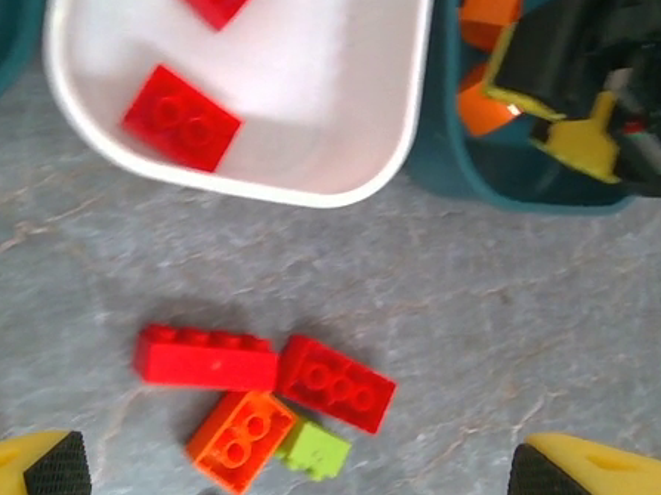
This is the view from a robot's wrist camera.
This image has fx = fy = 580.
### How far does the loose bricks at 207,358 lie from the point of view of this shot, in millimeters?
264 millimeters.

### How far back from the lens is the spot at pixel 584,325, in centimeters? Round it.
44 centimeters.

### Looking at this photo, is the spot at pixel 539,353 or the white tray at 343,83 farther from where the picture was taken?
The spot at pixel 539,353.

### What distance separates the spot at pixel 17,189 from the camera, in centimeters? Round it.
25 centimeters.

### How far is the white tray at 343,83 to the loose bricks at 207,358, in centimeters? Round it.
17 centimeters.

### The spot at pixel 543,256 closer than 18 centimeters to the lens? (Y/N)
N.

